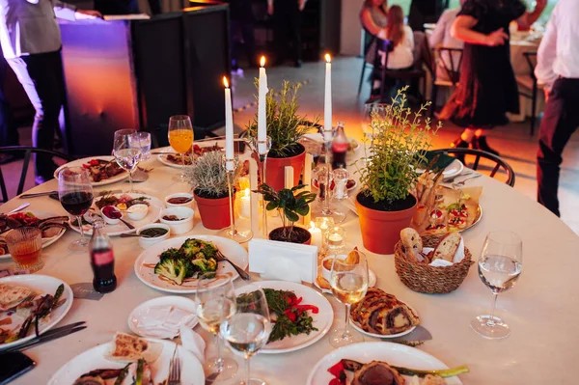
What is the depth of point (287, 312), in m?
1.35
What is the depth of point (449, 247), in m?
1.47
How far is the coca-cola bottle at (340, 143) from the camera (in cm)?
152.1
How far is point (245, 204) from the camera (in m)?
1.88
